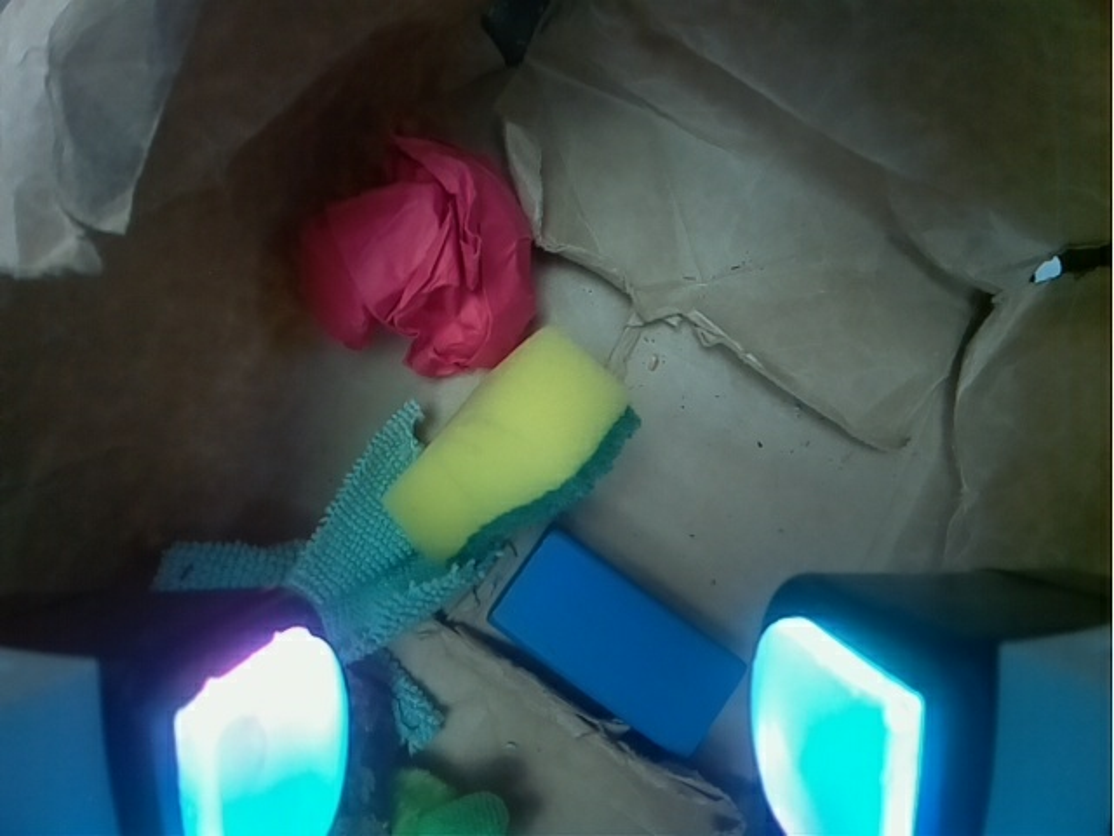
1. What width must the gripper clear to close on the green sponge located at column 512, row 443?
A: 28 mm B: 43 mm C: 67 mm D: 18 mm
A
2. Can u tell how long the blue block located at column 611, row 636 is
A: 61 mm B: 29 mm C: 128 mm
A
3. Say which is more distant from the camera: the green sponge located at column 512, row 443 or the lime-green plush toy located at column 442, row 805.
A: the green sponge B: the lime-green plush toy
B
4. Can you tell how far the teal cloth located at column 355, row 566 is from the camera?
A: 189 mm B: 376 mm C: 134 mm D: 267 mm
C
5. Q: distance between the crumpled red paper ball located at column 425, row 256 and the teal cloth located at column 355, row 566?
A: 41 mm B: 72 mm
B
6. What's the crumpled red paper ball located at column 425, row 256's width?
A: 29 mm B: 51 mm
B
7. Need the farther of the crumpled red paper ball located at column 425, row 256 and the blue block located at column 611, row 636 from the camera.
A: the blue block B: the crumpled red paper ball
A
8. How much jaw opening does the blue block located at column 611, row 636 require?
A: 29 mm B: 58 mm
A
